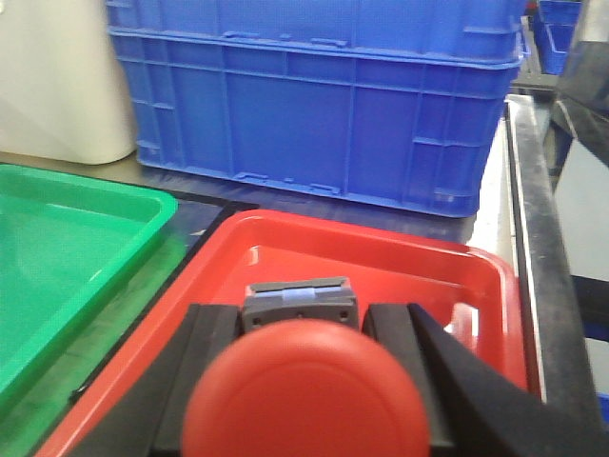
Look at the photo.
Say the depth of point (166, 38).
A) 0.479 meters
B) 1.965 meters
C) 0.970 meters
A) 0.479 meters
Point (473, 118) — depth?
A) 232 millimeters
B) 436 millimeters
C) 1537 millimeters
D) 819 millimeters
B) 436 millimeters
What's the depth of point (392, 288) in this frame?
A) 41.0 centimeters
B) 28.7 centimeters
A) 41.0 centimeters
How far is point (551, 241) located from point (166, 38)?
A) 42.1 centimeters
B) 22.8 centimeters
A) 42.1 centimeters
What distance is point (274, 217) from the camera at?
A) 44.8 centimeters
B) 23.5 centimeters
A) 44.8 centimeters
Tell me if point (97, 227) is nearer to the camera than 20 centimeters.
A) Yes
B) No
B) No
